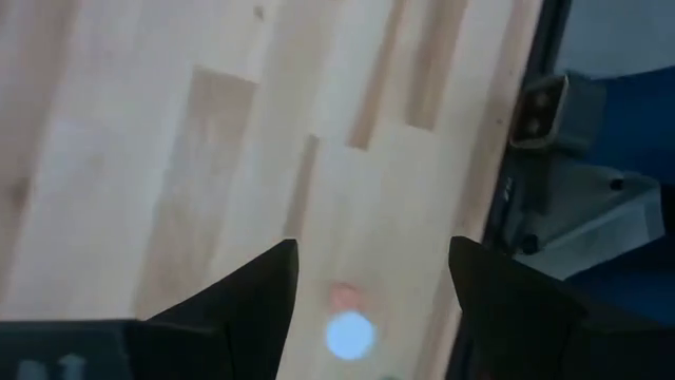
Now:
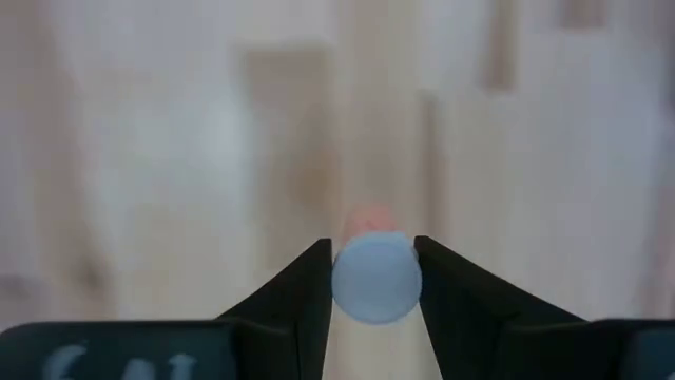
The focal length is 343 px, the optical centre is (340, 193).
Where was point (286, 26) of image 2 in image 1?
[242, 75]
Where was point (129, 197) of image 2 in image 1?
[89, 149]
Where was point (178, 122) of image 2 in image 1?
[147, 110]
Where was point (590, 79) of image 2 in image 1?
[423, 167]
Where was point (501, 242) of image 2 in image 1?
[345, 261]
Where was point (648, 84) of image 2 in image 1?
[457, 182]
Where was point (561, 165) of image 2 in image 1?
[396, 218]
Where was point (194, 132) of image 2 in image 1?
[156, 120]
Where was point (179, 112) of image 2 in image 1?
[151, 104]
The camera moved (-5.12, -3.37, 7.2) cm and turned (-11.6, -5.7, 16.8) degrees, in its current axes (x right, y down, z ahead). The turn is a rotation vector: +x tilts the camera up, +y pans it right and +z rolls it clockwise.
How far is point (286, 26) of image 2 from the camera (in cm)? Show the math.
Same point in image 1: (242, 75)
Lens distortion: small
Corrected for the turn = (242, 75) rotated by (11.6, 5.7, -16.8) degrees = (229, 28)
Disparity in x = 229 - 286 = -57 px
Pixels from centre = 229 - 340 = -111 px
Depth = (focal length × move right - pixels from centre × move ahead) / disparity = (343 × (-5.12) - (-111) × 7.2) / (-57) = (-1756.16 - (-799.2)) / (-57) = -956.96 / (-57) = 16.8 cm
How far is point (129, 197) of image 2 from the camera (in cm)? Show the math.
Same point in image 1: (89, 149)
Lens distortion: small
Corrected for the turn = (89, 149) rotated by (11.6, 5.7, -16.8) degrees = (121, 150)
Disparity in y = 150 - 197 = -47 px
Pixels from centre = 150 - 193 = -43 px
Depth = (focal length × move down - pixels from centre × move ahead) / disparity = (343 × (-3.37) - (-43) × 7.2) / (-47) = (-1155.91 - (-309.6)) / (-47) = -846.31 / (-47) = 18.0 cm
